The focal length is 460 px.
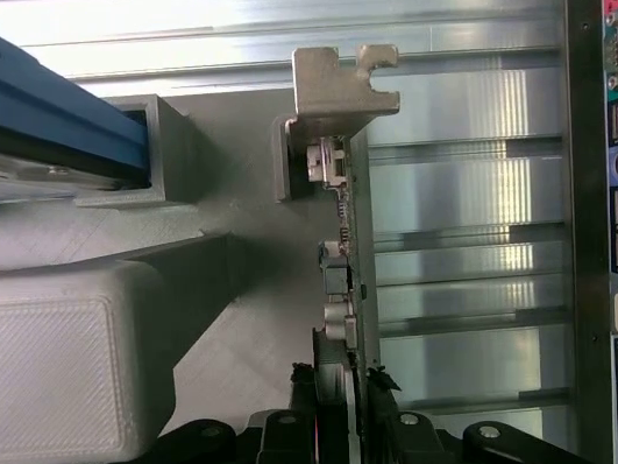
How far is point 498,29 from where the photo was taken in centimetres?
20.4

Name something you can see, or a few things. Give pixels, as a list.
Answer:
- gpu [340, 274]

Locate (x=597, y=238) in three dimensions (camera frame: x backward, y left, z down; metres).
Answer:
(-0.191, -0.123, 0.003)

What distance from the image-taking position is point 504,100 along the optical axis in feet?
0.674

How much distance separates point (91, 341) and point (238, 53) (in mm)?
173

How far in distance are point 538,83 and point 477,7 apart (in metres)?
0.043

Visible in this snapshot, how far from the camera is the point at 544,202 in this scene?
0.207m

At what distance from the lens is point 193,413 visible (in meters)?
0.205

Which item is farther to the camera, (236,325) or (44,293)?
(236,325)

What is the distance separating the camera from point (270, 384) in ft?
0.671

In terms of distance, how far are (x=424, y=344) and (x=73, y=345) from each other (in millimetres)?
176

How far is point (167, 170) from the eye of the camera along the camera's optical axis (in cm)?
16.3

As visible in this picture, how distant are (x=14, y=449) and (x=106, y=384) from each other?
16mm

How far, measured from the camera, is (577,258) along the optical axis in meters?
0.192

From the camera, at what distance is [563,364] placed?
0.686ft

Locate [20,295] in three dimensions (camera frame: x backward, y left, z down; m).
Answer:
(-0.062, 0.039, 0.009)

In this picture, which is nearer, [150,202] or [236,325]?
[150,202]
